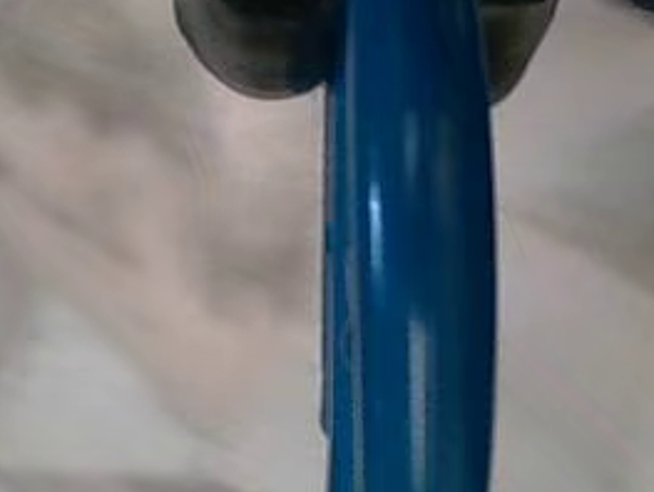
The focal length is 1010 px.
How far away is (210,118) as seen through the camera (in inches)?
31.68

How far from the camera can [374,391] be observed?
62 mm

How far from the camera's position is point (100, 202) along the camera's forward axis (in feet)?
2.616

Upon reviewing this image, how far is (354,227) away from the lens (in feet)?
0.200

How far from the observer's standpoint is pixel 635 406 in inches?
33.15

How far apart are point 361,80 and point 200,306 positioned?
2.441ft

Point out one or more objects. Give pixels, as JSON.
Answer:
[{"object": "blue hanger", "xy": [409, 294]}]

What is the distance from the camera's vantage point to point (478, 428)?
0.063m

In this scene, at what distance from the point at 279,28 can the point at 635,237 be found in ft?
2.717

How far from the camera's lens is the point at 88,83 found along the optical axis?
810 millimetres

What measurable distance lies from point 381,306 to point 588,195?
0.826 metres

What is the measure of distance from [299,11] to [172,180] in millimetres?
737

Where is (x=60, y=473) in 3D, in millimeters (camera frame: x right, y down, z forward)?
(-210, 177, 828)

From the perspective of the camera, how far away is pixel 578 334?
84.2 cm

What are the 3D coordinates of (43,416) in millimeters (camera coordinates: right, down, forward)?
(-224, 132, 823)
